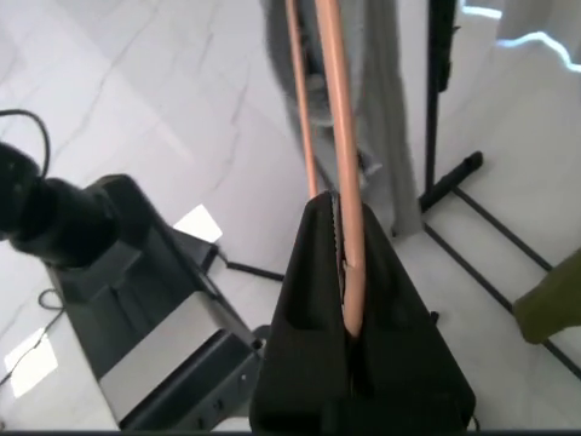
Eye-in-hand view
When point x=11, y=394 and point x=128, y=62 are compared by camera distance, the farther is point x=128, y=62.
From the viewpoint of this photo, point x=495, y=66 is 1.27 metres away.
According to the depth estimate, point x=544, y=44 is 1.24 metres from the camera.
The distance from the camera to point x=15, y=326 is 1.40 metres.
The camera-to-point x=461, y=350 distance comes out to 0.98 metres.
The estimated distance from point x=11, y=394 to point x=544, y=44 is 2.09 metres.
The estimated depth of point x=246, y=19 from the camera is 1.67 metres.
